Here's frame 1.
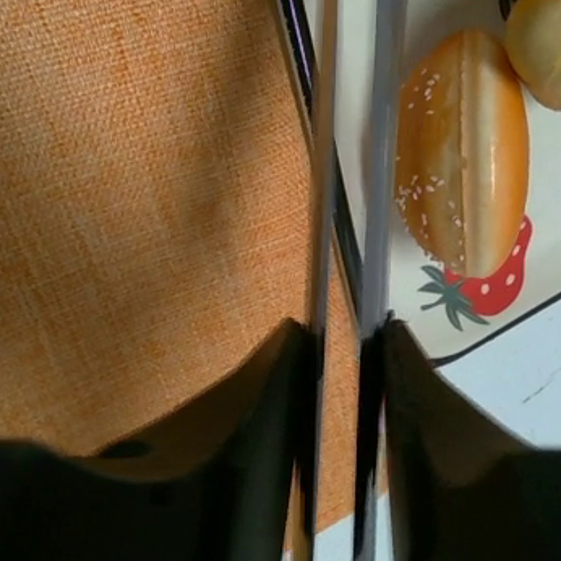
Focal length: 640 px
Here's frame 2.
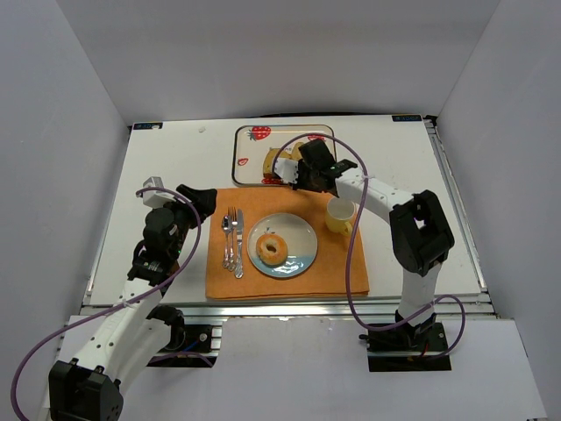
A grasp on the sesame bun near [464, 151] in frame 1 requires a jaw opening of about 0.044m.
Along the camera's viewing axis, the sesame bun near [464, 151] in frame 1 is 0.202m out.
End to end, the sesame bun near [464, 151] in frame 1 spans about 0.081m.
